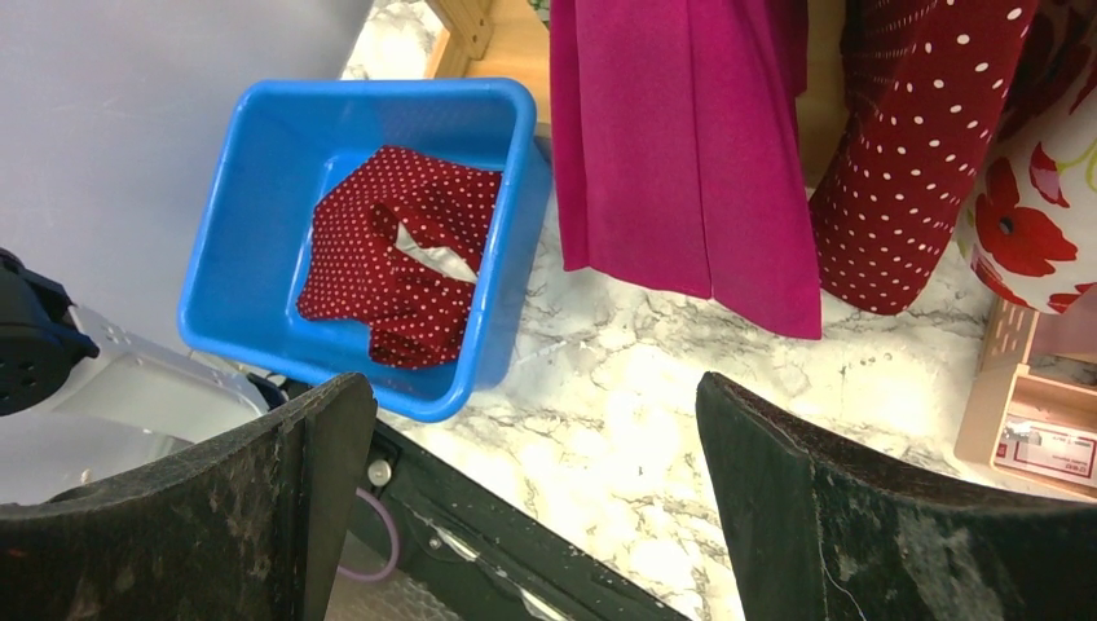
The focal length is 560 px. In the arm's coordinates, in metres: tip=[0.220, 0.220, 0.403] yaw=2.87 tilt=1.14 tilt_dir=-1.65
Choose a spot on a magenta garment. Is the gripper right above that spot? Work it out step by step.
Magenta garment: at (679, 78)
Going straight down, the gripper lands at: (717, 426)
Error right in the picture ~ 0.038 m, after correcting for the viewing angle (in raw pixels, the point is left of the landing spot)
Error up in the picture ~ 0.114 m
Picture right, in the arm's axes = (cos(yaw), sin(yaw)) = (cos(2.87), sin(2.87)) = (-0.963, 0.268)
Picture up, in the arm's axes = (-sin(yaw), cos(yaw)) = (-0.268, -0.963)
Move = error right * picture right + error up * picture up = 0.038 * (-0.963, 0.268) + 0.114 * (-0.268, -0.963) = (-0.067, -0.100) m
Goal = tip + move = (0.220, 0.220) + (-0.067, -0.100) = (0.153, 0.120) m
Length of the move = sqrt((-0.067)**2 + (-0.100)**2) = 0.120 m
Lined up (within 0.02 m)? 0.120 >= 0.02, so no
